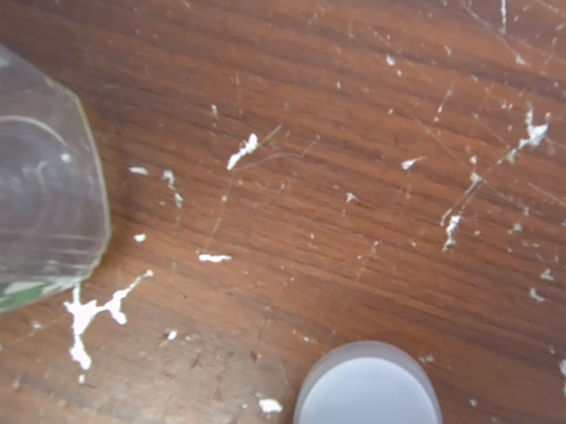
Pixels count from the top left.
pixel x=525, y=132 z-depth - 4.4 in
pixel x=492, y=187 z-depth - 4.3 in
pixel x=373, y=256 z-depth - 4.4 in
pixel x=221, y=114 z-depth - 5.1 in
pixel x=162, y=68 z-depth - 5.4 in
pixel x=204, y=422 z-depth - 4.4 in
